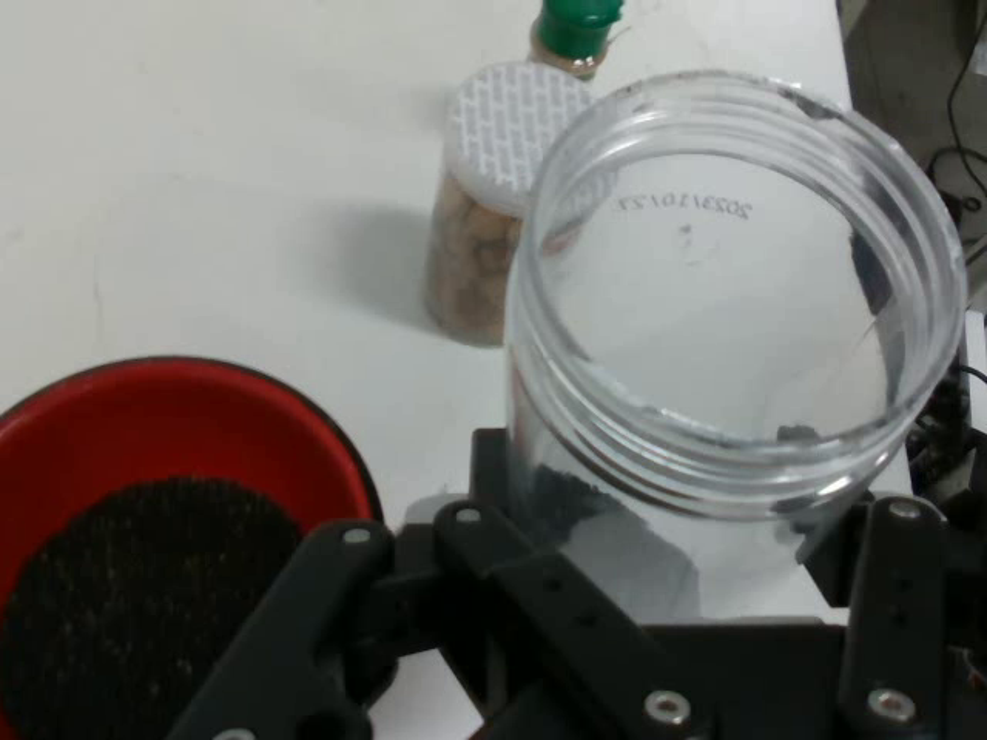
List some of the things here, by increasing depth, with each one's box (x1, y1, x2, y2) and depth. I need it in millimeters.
black seeds: [0, 478, 301, 740]; 341 mm
jar of brown nuts: [426, 62, 592, 345]; 355 mm
red bowl: [0, 358, 382, 614]; 357 mm
green capped bottle: [531, 0, 623, 80]; 423 mm

